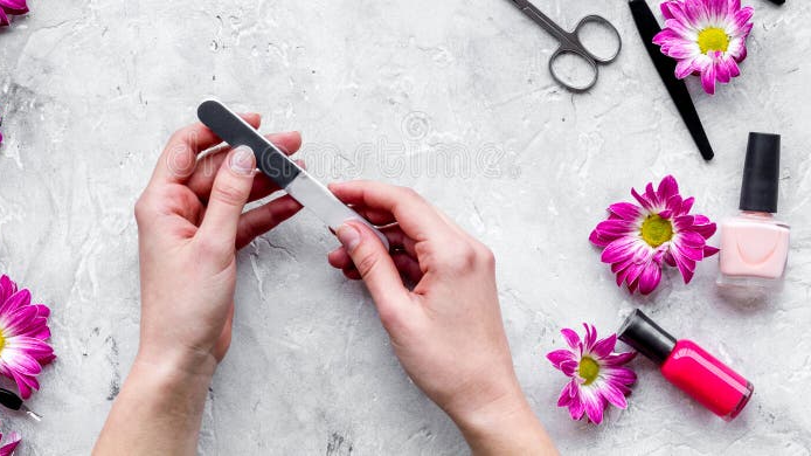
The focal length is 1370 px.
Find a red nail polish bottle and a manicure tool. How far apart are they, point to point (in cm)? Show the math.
Red nail polish bottle: at (688, 366), depth ≈ 63.6 cm
Manicure tool: at (665, 62), depth ≈ 65.5 cm
Gap in the image plane ≈ 14.2 cm
Depth gap = 65.5 - 63.6 = 1.9 cm
Distance = √(gap in the image plane² + depth gap²) = √(14.2² + 1.9²) = 14.3 cm
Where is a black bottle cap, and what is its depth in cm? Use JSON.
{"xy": [761, 173], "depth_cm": 63.6}
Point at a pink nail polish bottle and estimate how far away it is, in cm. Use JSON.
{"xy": [756, 222], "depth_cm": 63.7}
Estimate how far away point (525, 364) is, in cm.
65.7
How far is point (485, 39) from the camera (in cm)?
66.2
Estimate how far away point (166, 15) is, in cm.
66.4
